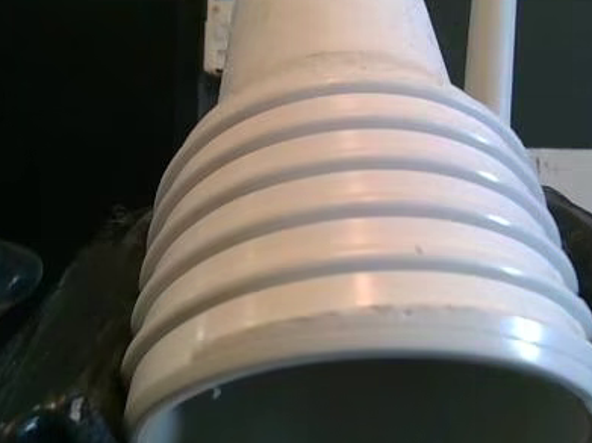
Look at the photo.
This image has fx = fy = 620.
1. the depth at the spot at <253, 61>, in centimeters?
7.1 cm
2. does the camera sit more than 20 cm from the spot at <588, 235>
No
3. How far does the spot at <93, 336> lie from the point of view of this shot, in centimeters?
6.3 cm
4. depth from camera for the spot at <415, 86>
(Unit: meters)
0.062 m
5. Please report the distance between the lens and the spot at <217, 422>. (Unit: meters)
0.072 m
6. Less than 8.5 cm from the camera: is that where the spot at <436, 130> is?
Yes
